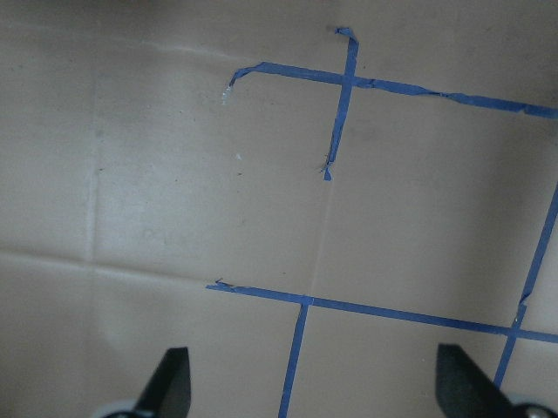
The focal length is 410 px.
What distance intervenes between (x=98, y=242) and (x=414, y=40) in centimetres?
39.2

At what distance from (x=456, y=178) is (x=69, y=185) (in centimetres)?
41.1

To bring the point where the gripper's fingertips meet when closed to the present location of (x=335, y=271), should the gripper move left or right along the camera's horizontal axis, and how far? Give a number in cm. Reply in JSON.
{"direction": "right", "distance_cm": 4.9}

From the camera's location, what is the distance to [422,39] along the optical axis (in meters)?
0.391

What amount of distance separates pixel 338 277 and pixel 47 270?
0.331 meters

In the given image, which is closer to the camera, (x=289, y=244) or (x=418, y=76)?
(x=418, y=76)

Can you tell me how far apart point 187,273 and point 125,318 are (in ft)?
0.310

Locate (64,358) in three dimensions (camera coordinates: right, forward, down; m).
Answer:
(-0.261, 0.488, 0.181)

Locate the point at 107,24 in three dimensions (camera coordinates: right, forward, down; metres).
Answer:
(-0.170, 0.398, -0.182)

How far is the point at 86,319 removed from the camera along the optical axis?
0.475m

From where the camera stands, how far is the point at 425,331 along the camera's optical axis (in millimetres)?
463

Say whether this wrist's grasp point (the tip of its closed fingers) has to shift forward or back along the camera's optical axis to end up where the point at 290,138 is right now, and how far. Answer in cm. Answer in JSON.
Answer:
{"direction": "forward", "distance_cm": 25.8}

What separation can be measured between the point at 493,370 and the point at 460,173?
0.240 m

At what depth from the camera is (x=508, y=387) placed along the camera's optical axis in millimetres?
477

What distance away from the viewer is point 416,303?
0.456 metres

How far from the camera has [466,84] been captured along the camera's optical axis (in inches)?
15.72

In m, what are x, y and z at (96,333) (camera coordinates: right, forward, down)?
(-0.218, 0.478, 0.147)

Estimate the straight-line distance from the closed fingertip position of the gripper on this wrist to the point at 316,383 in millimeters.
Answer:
359

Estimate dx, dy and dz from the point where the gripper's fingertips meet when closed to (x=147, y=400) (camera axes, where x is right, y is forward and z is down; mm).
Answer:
(-48, -49, -5)

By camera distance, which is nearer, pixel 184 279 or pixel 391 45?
pixel 391 45

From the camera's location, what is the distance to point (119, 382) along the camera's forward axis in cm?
49.3

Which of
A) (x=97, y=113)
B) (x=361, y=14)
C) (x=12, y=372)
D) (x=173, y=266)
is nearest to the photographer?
(x=361, y=14)

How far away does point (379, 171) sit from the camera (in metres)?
0.423

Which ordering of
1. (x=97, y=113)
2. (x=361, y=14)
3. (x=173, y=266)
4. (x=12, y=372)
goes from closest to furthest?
(x=361, y=14)
(x=97, y=113)
(x=173, y=266)
(x=12, y=372)

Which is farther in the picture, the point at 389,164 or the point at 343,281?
the point at 343,281

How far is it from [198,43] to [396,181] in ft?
0.799

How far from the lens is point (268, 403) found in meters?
0.493
